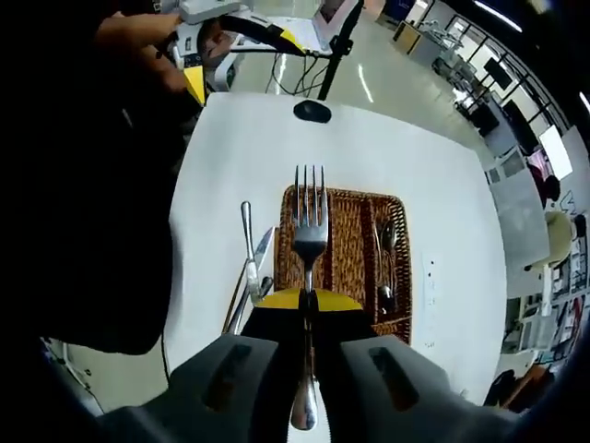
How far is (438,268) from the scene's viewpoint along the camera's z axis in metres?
0.409

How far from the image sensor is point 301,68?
190.5 centimetres

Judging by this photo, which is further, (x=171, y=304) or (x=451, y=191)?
(x=451, y=191)

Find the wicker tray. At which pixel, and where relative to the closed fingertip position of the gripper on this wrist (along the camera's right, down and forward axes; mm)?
(356, 264), offset (90, 60, 238)

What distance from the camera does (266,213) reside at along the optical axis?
37.5cm

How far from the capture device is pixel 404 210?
0.381 metres

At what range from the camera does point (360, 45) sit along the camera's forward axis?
280.2 centimetres

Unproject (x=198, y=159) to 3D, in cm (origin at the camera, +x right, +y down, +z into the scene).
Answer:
(-23.9, -10.6, 38.6)

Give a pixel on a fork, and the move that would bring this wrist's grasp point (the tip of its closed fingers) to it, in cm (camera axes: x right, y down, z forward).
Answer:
(310, 231), offset (-0.7, -3.7, 1.6)

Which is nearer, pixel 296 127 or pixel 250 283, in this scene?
pixel 250 283

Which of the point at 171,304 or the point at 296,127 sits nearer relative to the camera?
the point at 171,304

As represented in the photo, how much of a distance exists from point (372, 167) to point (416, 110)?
2.541 meters

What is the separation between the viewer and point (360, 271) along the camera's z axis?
1.186ft

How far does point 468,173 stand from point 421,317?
62.9 cm

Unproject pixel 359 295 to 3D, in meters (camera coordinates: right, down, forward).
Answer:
(0.108, 0.175, 0.344)

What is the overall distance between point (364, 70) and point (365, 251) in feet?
9.719

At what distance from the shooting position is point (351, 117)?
53.1cm

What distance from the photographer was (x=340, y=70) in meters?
2.142

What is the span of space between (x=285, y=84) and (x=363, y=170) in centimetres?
173.6
